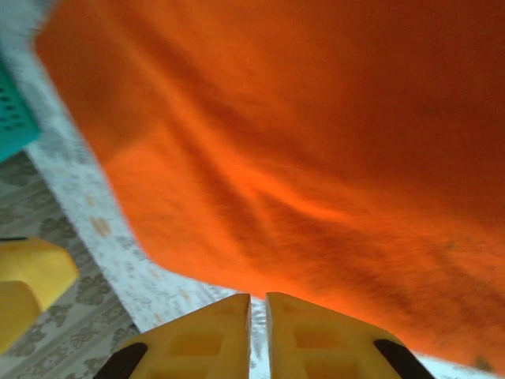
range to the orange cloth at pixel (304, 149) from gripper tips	63 mm
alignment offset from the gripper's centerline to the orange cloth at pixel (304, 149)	right by 19 mm / up by 34 mm
